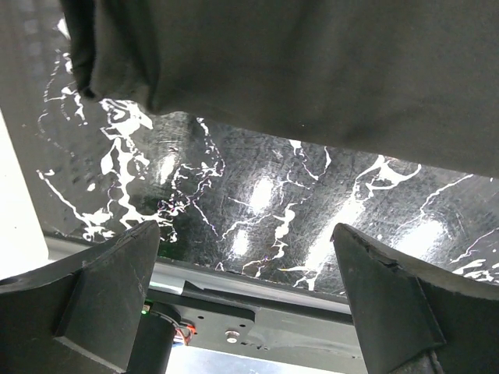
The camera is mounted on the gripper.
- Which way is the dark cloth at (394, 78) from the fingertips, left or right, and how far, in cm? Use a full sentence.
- The side offset from the fingertips to the dark cloth at (394, 78) works out to 6.4 cm right.
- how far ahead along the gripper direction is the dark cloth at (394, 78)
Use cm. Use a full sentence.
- The approach depth from the fingertips to the dark cloth at (394, 78) is about 4.0 cm.
